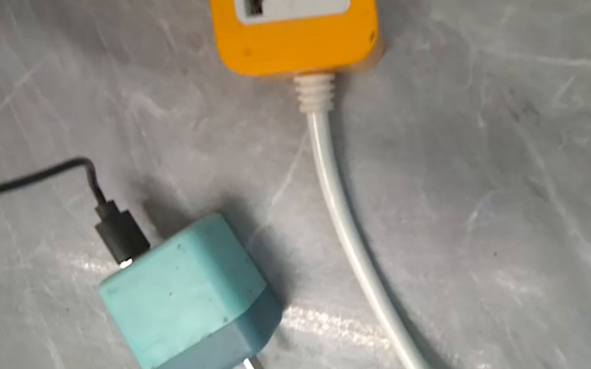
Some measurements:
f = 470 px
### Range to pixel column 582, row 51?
15.0 cm

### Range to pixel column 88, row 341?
21.2 cm

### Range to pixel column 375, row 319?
18.4 cm

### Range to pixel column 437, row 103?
16.6 cm

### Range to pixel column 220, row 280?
16.7 cm

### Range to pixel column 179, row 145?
19.1 cm

